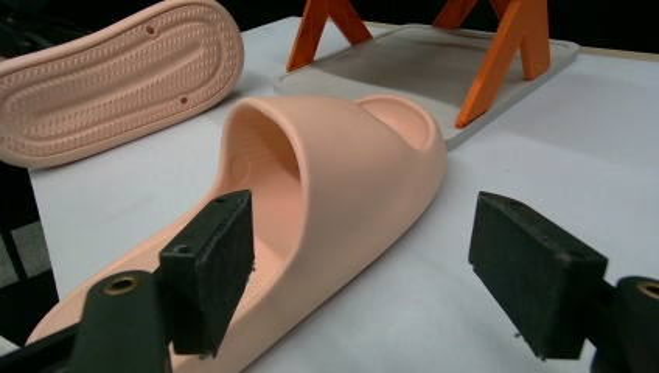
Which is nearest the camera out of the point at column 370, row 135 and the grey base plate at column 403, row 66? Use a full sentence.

Of the point at column 370, row 135 and the grey base plate at column 403, row 66, the shallower in depth is the point at column 370, row 135.

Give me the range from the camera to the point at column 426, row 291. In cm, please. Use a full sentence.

The camera's distance to the point at column 426, row 291 comes out to 16.9 cm.

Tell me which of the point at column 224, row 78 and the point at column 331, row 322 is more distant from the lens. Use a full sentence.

In terms of distance to the camera, between the point at column 224, row 78 and the point at column 331, row 322 the larger belongs to the point at column 224, row 78.

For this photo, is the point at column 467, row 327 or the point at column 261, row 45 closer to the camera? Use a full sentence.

For the point at column 467, row 327 versus the point at column 261, row 45, closer to the camera is the point at column 467, row 327.

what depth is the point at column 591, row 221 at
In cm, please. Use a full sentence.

The distance from the camera to the point at column 591, row 221 is 18.8 cm.

